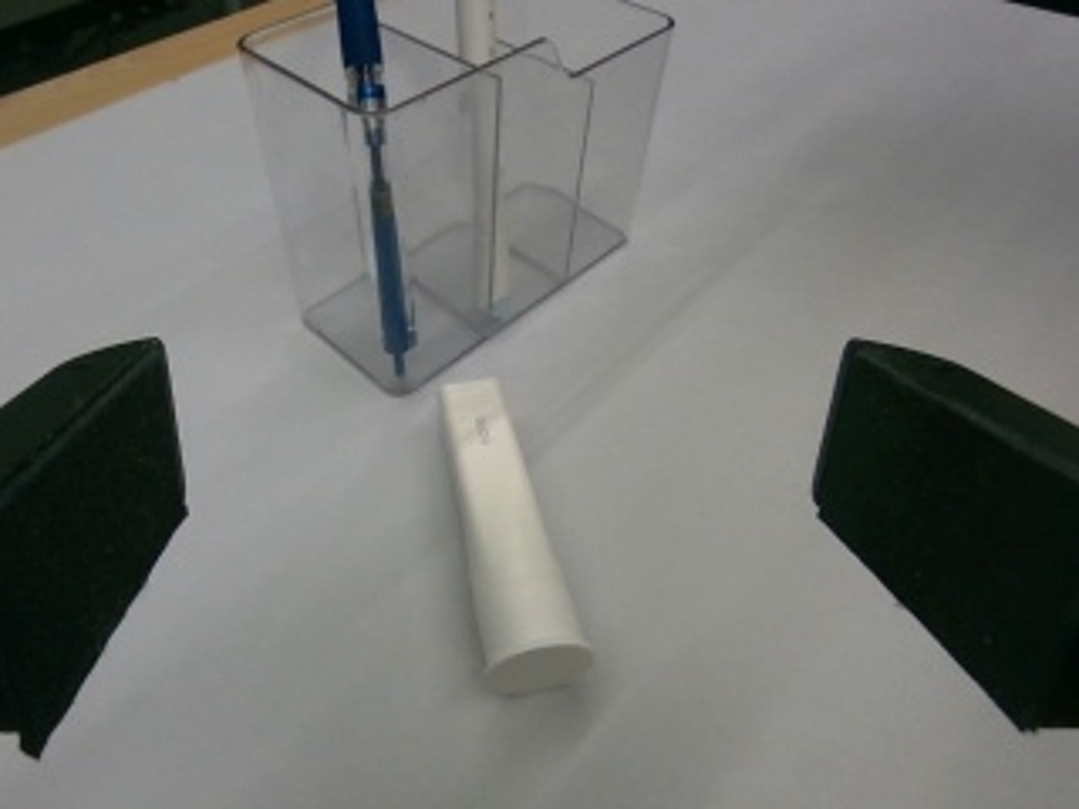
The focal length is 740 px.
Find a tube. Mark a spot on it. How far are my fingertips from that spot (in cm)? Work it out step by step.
Where the fingertips would meet: pixel (513, 418), depth ≈ 11.2 cm
Tube: pixel (510, 537), depth ≈ 18.6 cm
Ahead = object depth - fingertip depth = 18.6 - 11.2 = 7.4 cm
Right of the fingertips ≈ 0.6 cm
Down from the fingertips ≈ 3.2 cm
Straight-line distance = √(ahead² + right² + down²) = √(7.4² + 0.6² + 3.2²) = 8.1 cm
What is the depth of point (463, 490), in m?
0.201
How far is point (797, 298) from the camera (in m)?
0.275
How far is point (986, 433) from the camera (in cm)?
6.5
